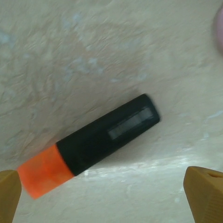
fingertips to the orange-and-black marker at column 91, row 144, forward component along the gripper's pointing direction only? 1.1 in.
